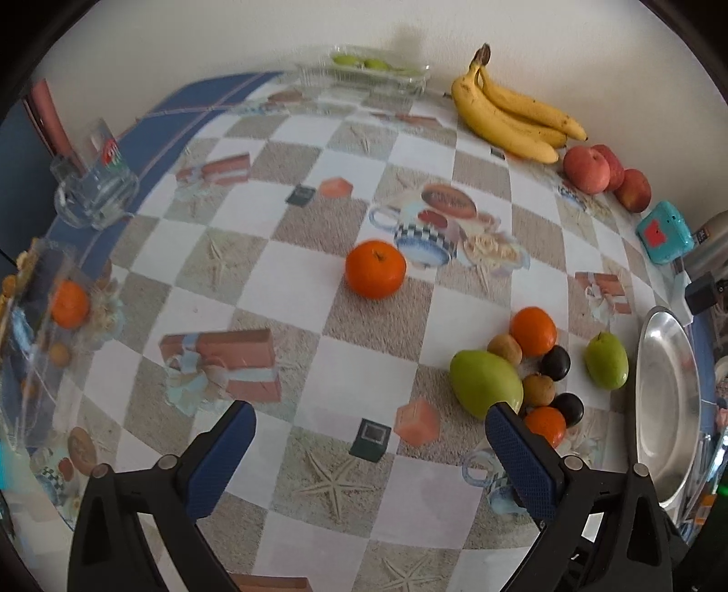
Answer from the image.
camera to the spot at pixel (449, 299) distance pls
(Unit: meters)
0.199 m
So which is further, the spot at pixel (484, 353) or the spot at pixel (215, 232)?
the spot at pixel (215, 232)
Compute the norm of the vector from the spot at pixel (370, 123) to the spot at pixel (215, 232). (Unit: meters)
0.210 m
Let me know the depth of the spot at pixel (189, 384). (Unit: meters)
0.159 m
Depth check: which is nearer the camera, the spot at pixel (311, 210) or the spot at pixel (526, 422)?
the spot at pixel (526, 422)
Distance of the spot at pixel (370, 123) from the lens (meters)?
0.264 m
